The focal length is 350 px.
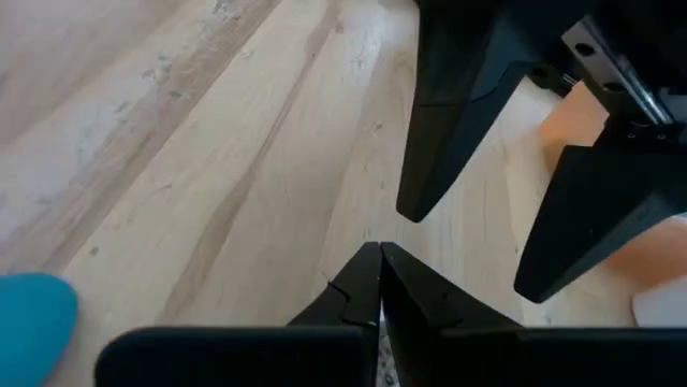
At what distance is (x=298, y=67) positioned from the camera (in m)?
0.25

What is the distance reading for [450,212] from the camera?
243 mm

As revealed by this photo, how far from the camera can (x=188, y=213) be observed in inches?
6.30

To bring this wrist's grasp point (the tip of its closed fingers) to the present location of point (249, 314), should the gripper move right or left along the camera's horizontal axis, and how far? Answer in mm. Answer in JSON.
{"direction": "left", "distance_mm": 52}

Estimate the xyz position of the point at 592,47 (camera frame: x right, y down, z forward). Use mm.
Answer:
(79, -47, 110)

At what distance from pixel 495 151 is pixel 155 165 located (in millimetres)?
274

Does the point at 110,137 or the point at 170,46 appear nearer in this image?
the point at 110,137

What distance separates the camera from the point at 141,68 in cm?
19.1

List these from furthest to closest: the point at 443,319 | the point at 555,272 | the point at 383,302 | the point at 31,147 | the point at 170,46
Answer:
1. the point at 170,46
2. the point at 31,147
3. the point at 555,272
4. the point at 383,302
5. the point at 443,319

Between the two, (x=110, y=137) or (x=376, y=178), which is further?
(x=376, y=178)

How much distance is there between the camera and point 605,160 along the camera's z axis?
0.451ft

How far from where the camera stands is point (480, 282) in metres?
0.22

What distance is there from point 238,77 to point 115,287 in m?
0.14

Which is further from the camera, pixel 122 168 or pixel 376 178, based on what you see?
pixel 376 178

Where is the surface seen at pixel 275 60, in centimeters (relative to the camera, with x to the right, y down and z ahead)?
(-5.0, -9.5, 24.5)

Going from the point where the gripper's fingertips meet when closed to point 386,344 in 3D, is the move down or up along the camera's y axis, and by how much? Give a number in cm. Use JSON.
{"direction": "down", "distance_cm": 5.4}

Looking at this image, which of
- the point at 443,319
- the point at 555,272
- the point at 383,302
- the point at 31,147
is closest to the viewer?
the point at 443,319

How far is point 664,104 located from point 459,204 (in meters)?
0.14

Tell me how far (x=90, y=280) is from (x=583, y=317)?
0.30m

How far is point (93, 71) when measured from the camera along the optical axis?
0.579ft

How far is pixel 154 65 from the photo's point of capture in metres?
0.20

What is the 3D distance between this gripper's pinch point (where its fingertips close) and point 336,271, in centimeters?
7.4

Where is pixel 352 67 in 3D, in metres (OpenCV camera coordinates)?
(0.006, -0.104, 0.284)

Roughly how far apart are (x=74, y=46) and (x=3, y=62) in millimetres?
31

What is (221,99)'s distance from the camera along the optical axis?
205 millimetres

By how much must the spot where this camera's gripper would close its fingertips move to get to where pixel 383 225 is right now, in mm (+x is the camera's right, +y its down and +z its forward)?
(13, 0, 101)

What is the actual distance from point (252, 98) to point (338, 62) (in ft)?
0.30
